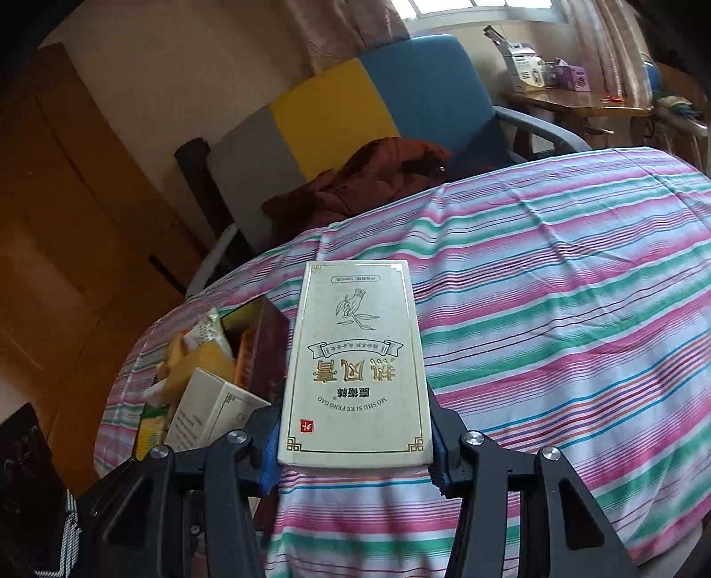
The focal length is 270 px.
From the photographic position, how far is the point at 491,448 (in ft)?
0.218

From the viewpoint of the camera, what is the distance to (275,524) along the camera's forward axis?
17.2cm

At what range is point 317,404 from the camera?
9.0 cm

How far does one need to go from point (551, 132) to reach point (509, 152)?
32.7cm

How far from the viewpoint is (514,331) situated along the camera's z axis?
210 mm

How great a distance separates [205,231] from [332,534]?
158.9 centimetres

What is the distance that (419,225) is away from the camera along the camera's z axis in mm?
337

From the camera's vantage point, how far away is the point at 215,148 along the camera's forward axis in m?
0.873

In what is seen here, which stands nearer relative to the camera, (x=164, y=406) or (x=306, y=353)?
(x=306, y=353)

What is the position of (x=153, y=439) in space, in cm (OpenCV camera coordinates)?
(-25.7, 16.3, 25.1)

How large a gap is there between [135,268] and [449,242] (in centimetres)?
131.3

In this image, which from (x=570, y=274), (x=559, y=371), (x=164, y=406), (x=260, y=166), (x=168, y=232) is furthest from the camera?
(x=168, y=232)

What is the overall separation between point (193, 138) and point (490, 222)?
1.387 meters

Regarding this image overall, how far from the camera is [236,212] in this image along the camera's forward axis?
1015 millimetres

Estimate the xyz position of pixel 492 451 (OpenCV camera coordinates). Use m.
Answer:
(0.040, 0.041, 0.065)

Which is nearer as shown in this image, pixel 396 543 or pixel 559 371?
pixel 396 543

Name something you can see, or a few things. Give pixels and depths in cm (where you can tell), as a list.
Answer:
- armchair [400, 102]: 69.8 cm
- cluttered wooden side table [577, 102]
- bed [555, 311]: 19.8 cm
- maroon garment [378, 177]: 61.5 cm

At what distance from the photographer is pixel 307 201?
0.648 meters
